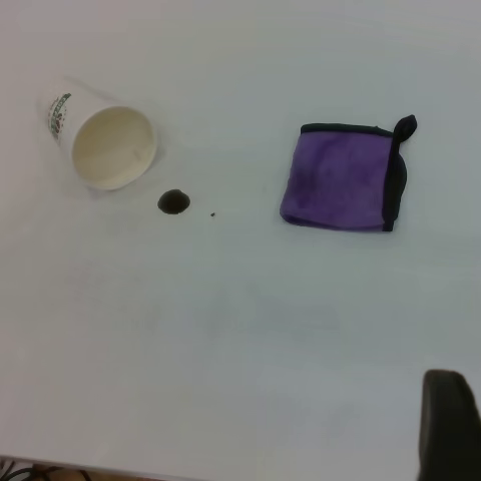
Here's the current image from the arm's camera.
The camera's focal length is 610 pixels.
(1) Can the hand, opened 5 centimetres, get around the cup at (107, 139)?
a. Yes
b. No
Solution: b.
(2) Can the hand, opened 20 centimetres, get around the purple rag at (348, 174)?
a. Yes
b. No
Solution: a.
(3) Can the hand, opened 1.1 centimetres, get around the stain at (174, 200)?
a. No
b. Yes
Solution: a.
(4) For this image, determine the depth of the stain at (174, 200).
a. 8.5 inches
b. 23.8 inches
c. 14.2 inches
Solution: b.
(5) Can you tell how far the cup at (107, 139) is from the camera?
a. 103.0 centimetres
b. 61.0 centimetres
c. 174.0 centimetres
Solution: b.
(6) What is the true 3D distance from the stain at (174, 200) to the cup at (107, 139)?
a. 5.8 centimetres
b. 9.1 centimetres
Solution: b.
